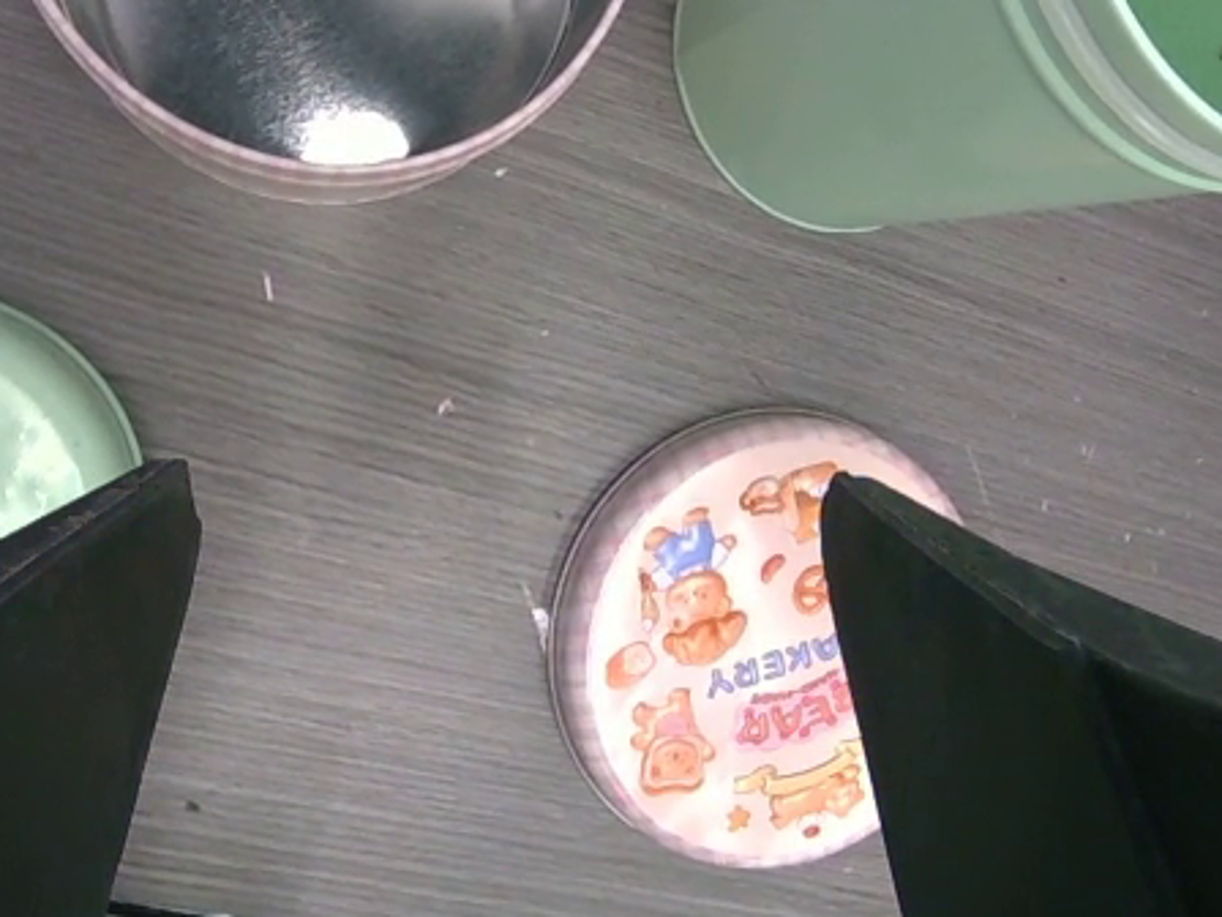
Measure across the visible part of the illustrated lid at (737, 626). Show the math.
True span ≈ 12.9 cm
Edge pixels: (681, 849), (793, 410)
Span in pixels = sqrt((793 - 681)^2 + (849 - 410)^2) = 453 px
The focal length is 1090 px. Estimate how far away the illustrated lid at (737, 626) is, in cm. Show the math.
Distance from the camera = focal length * true span / span in pixels = 1090 * 12.9 / 453 = 31.0 cm
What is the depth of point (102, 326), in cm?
27.4
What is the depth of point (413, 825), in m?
0.302
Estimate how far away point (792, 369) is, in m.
0.319
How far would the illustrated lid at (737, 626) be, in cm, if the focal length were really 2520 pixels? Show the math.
Distance from the camera = focal length * true span / span in pixels = 2520 * 12.9 / 453 = 71.8 cm
